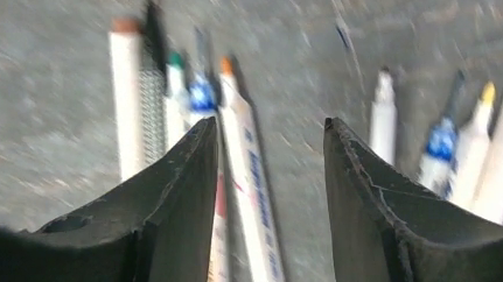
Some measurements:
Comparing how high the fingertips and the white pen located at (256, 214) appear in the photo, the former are higher.
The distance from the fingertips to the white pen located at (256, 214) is 7 centimeters.
